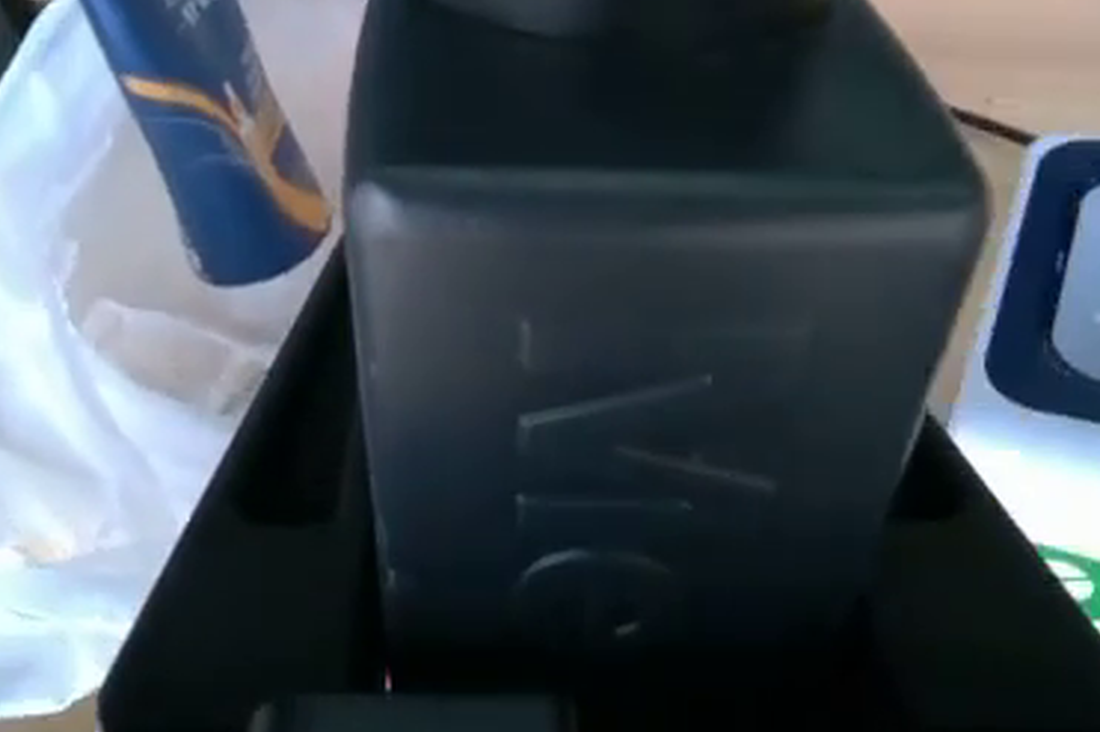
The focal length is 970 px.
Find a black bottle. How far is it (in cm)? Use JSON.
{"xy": [665, 188], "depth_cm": 5.3}
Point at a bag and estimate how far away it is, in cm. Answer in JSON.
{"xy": [34, 371], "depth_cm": 26.7}
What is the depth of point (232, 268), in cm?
34.8
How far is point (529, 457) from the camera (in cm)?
6.3
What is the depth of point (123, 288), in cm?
35.6
